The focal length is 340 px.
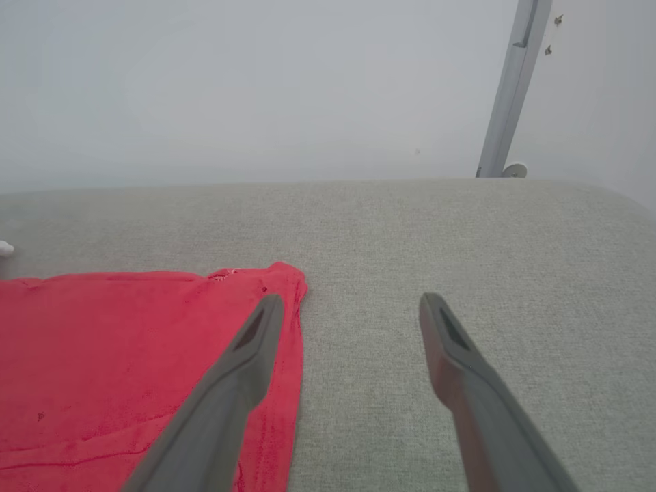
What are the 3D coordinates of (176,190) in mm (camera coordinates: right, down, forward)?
(-181, -66, 412)

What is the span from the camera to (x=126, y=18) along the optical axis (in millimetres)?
430

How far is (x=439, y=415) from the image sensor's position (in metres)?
0.201

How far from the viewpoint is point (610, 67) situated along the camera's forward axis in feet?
1.659

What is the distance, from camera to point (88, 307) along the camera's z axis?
0.881 feet

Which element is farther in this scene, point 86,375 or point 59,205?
point 59,205

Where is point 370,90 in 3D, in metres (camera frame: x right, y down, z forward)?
(0.063, -0.228, 0.491)

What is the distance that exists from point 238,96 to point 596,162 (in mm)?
666

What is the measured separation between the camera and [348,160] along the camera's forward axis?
1.859 feet

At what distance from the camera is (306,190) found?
0.393 metres

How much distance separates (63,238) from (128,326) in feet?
0.571

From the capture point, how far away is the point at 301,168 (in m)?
0.576

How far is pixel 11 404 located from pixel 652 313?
1.514 ft

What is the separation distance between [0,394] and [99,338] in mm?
66

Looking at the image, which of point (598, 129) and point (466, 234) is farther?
point (598, 129)

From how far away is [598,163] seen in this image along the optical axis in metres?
0.620

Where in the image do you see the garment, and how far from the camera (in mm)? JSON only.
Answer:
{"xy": [78, 341], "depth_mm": 247}

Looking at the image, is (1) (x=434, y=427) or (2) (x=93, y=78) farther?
(2) (x=93, y=78)

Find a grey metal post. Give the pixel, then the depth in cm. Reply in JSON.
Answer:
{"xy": [512, 89], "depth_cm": 52.6}
